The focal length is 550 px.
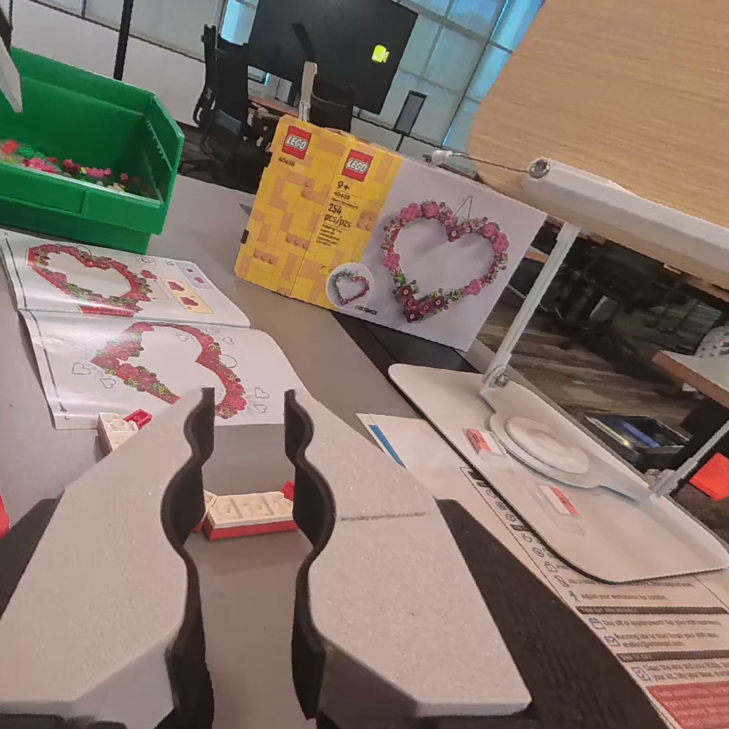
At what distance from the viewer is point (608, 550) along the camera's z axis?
34.4 cm

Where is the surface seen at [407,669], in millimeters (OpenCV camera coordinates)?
(5, 38, 65)

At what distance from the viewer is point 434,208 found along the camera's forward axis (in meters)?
0.517

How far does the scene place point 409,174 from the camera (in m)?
0.501

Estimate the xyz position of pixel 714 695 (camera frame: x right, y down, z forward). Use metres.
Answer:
(0.154, 0.155, 0.268)

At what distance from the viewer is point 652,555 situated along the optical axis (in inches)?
14.18

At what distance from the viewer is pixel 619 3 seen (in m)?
0.414

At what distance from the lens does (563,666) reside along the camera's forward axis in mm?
70

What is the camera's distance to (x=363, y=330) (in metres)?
0.526

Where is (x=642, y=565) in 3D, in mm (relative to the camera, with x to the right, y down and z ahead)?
(154, 121, 343)

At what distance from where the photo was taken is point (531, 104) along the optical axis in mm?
425

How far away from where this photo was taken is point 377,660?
65 mm
